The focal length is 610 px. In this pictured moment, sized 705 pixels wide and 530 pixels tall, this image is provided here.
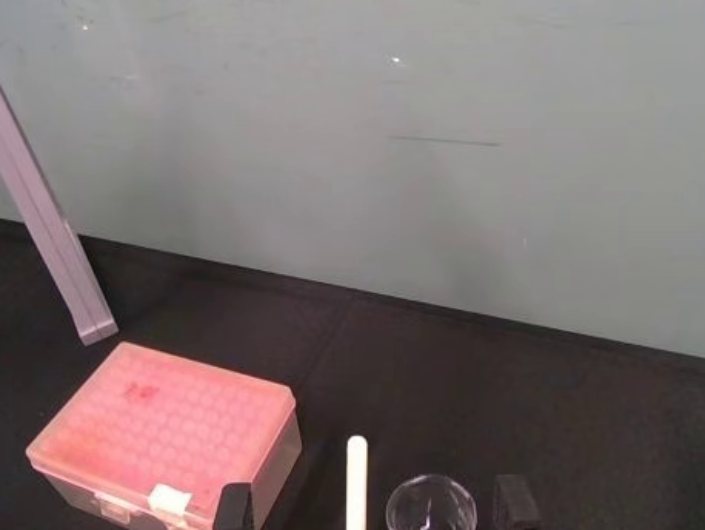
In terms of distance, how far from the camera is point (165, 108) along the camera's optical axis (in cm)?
78.4

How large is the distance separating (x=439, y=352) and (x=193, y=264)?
22.0 centimetres

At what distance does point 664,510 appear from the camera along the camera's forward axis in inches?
11.94

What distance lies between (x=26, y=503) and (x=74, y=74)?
2.083 feet

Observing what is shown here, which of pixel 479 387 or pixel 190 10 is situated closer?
pixel 479 387

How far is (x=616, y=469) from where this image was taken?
12.72 inches

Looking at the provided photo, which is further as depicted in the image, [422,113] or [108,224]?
[108,224]

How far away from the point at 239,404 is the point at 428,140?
438 mm

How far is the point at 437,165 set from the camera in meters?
0.687

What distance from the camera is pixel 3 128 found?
0.364 m

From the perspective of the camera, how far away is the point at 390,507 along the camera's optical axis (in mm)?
264

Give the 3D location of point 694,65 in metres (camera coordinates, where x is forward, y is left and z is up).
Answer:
(0.527, -0.293, 0.170)

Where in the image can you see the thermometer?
(354, 523)

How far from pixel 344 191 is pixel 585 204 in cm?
28.3

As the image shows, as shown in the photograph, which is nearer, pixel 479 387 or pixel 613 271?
pixel 479 387

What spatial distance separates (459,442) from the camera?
0.345 meters

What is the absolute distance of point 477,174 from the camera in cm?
67.6

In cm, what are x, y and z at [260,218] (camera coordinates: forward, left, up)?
(85.0, 12.9, 6.5)
